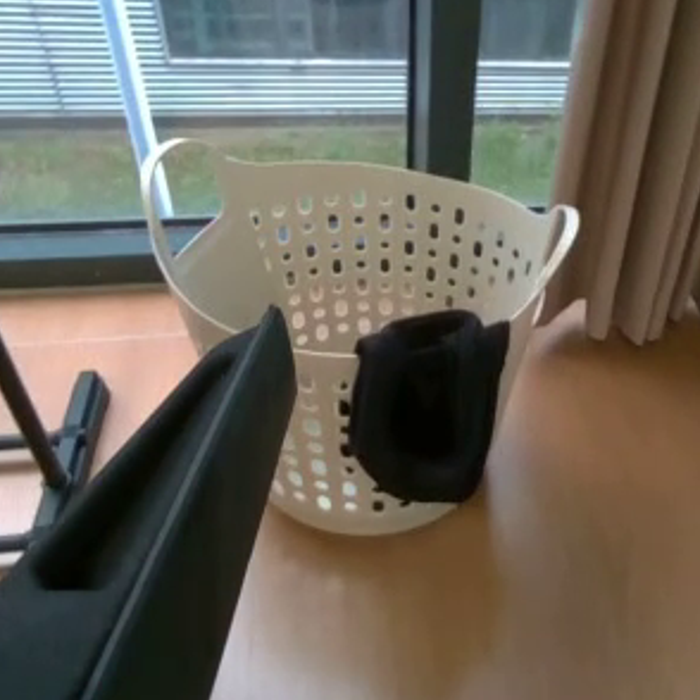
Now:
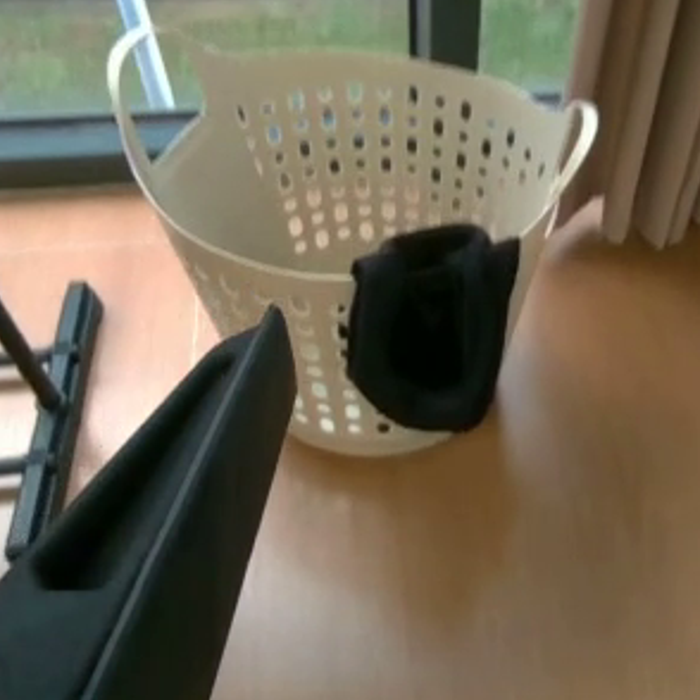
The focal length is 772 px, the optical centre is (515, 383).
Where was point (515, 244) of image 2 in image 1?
[505, 327]
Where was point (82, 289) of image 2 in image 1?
[91, 378]
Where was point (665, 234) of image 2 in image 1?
[644, 331]
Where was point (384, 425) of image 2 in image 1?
[379, 502]
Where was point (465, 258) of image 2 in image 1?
[459, 339]
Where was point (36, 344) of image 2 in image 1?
[47, 426]
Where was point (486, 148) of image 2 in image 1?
[478, 249]
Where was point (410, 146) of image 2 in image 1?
[407, 248]
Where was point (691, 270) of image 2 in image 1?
[669, 365]
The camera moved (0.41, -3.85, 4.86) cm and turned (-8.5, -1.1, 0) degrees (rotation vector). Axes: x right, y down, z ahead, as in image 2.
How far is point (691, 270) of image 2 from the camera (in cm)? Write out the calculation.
In image 1: (669, 365)
Lens distortion: small
Corrected for the turn = (669, 365) rotated by (8.5, 1.1, 0) degrees = (687, 249)
Shift in y = 249 − 270 = -21 px
Pixels from centre = 249 − 383 = -134 px
Depth = (focal length × move down − pixels from centre × move ahead) / shift = (772 × (-3.85) − (-134) × 4.86) / (-21) = (-2972.2 − (-651.24)) / (-21) = -2320.96 / (-21) = 110.5 cm
